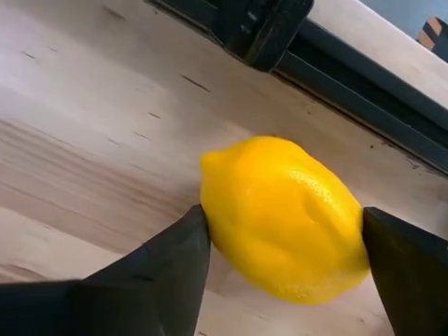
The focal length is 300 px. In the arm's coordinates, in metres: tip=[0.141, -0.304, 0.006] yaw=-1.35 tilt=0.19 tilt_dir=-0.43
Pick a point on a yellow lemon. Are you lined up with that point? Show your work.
Yellow lemon: at (281, 216)
Going straight down, the gripper lands at: (295, 220)
Gap right in the picture ≈ -0.007 m
Gap up in the picture ≈ 0.008 m
Picture right, in the arm's axes = (cos(yaw), sin(yaw)) = (cos(-1.35), sin(-1.35)) = (0.219, -0.976)
Picture up, in the arm's axes = (-sin(yaw), cos(yaw)) = (0.976, 0.219)
Move = gap right · picture right + gap up · picture up = -0.007 · (0.219, -0.976) + 0.008 · (0.976, 0.219) = (0.006, 0.009) m
Target = tip + move = (0.141, -0.304) + (0.006, 0.009) = (0.147, -0.295) m
Length of the move = √(0.006² + 0.009²) = 0.011 m
Lined up (within 0.02 m)? 0.011 < 0.02, so yes
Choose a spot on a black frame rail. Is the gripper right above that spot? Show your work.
Black frame rail: at (399, 111)
Going straight down, the gripper lands at: (295, 220)
Gap right in the picture ≈ 0.042 m
Gap up in the picture ≈ 0.039 m
Picture right, in the arm's axes = (cos(yaw), sin(yaw)) = (cos(-1.35), sin(-1.35)) = (0.219, -0.976)
Picture up, in the arm's axes = (-sin(yaw), cos(yaw)) = (0.976, 0.219)
Move = gap right · picture right + gap up · picture up = 0.042 · (0.219, -0.976) + 0.039 · (0.976, 0.219) = (0.047, -0.032) m
Target = tip + move = (0.141, -0.304) + (0.047, -0.032) = (0.188, -0.336) m
Length of the move = √(0.047² + (-0.032)²) = 0.057 m
Lined up (within 0.02 m)? 0.057 ≥ 0.02, so no
